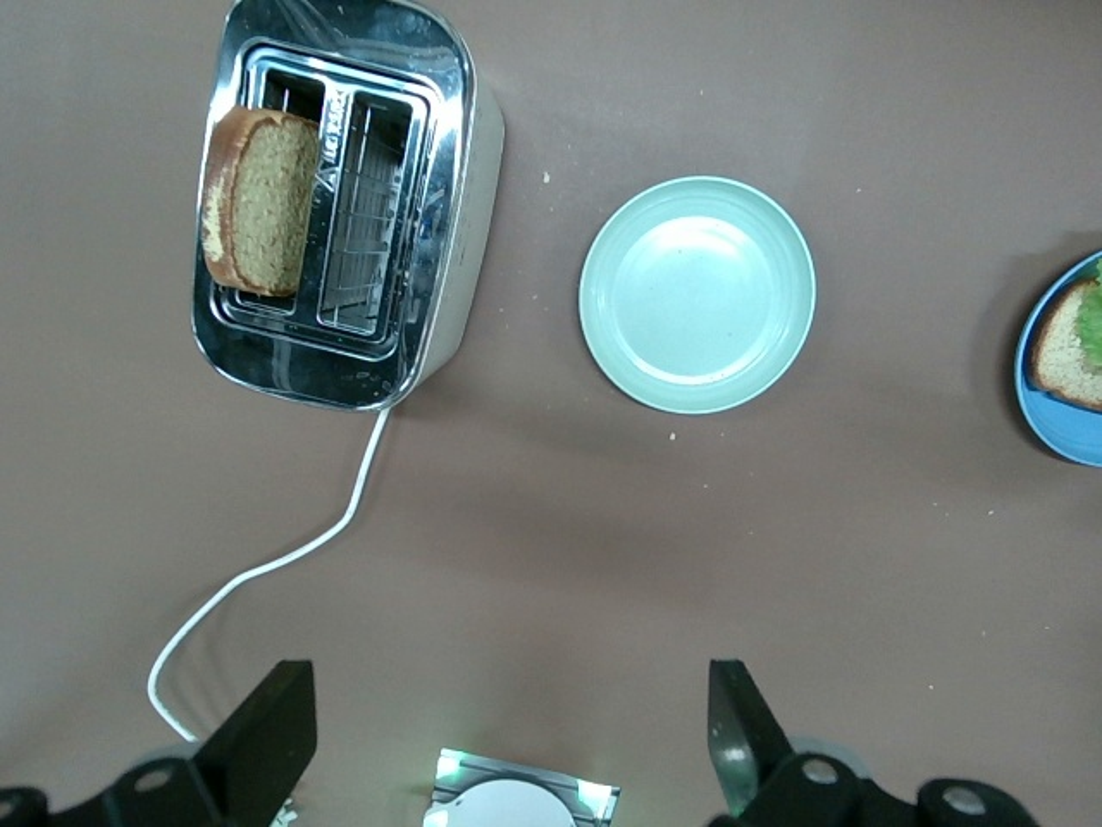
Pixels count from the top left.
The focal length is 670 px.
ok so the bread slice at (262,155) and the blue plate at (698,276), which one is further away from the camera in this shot The blue plate is the more distant one.
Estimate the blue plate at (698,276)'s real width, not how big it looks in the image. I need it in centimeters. Best guess: 19.9 centimeters.
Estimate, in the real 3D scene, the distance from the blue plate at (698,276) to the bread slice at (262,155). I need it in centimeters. Looks like 35.2 centimeters.
